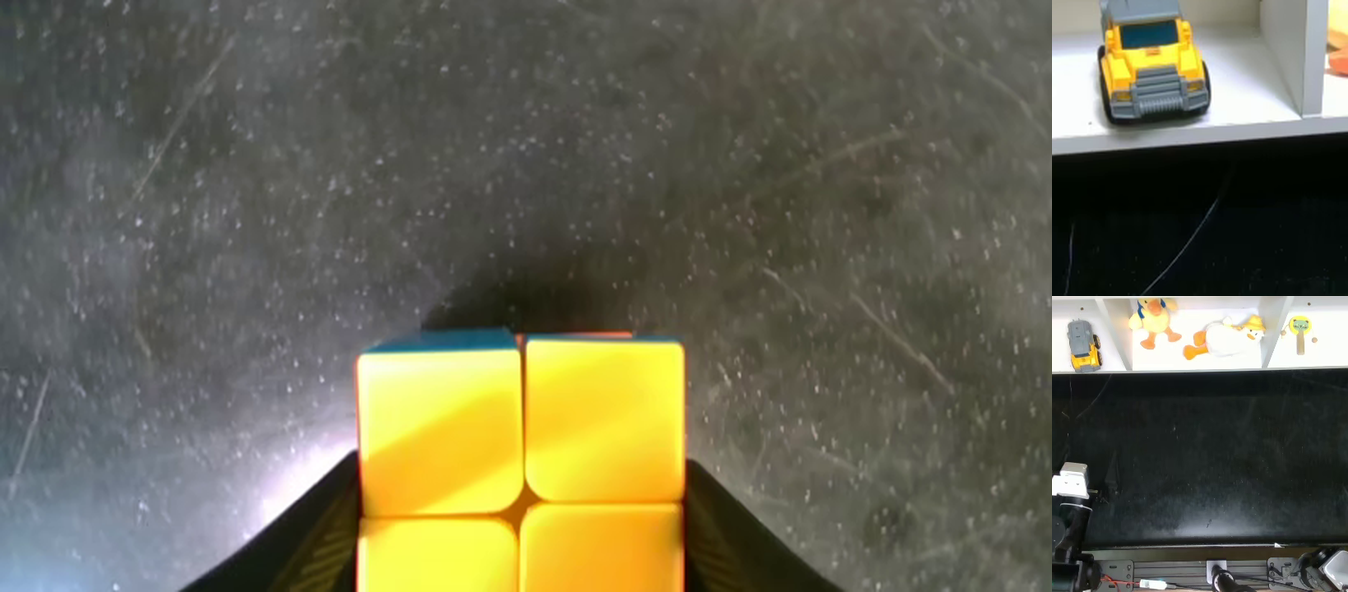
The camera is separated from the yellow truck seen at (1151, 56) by 28 centimetres.
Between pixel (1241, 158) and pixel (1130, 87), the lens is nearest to pixel (1130, 87).
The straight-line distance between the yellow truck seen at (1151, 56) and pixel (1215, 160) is 17 centimetres.
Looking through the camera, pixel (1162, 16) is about 28 centimetres away.
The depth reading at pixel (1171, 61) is 28 centimetres.
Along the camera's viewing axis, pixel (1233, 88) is 33 centimetres out.
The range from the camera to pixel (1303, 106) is 29 centimetres.
